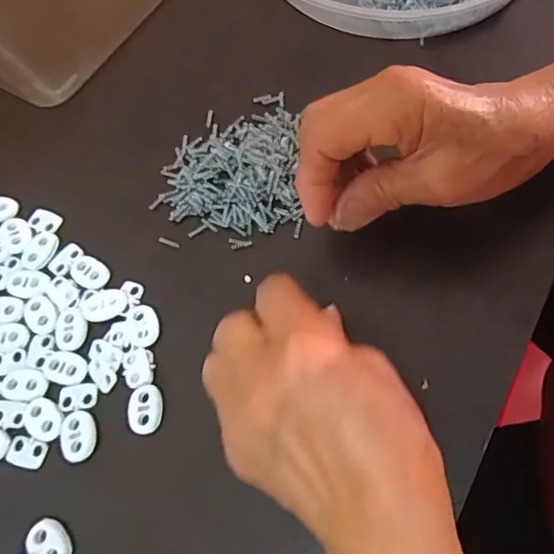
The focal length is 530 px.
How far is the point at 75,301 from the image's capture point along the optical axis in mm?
319

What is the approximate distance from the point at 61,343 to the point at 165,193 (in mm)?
96

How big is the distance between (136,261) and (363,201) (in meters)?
0.14

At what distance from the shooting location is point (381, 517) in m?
0.19

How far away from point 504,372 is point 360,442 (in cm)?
11.0

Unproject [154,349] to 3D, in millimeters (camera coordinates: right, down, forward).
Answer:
(-60, 34, 303)

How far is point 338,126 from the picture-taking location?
214mm

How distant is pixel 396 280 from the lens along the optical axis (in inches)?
11.43

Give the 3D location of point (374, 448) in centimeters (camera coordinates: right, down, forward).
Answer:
(3.7, 6.0, 19.9)

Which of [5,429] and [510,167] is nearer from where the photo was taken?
[510,167]

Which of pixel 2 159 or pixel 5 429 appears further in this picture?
pixel 2 159

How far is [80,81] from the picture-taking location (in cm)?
37.9

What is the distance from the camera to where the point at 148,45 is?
0.37m

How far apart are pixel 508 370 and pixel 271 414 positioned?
134 millimetres

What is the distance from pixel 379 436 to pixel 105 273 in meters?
0.19

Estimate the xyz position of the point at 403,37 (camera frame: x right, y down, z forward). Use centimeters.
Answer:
(8.5, -16.2, 33.0)

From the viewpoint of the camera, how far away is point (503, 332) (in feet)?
0.90

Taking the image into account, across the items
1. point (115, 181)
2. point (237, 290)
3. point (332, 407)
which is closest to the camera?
point (332, 407)

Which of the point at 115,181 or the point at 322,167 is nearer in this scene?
the point at 322,167

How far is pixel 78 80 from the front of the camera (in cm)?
37.9

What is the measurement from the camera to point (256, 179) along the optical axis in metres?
0.31

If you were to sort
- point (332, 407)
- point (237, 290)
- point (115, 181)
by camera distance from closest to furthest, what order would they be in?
1. point (332, 407)
2. point (237, 290)
3. point (115, 181)

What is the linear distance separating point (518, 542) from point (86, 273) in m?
0.35
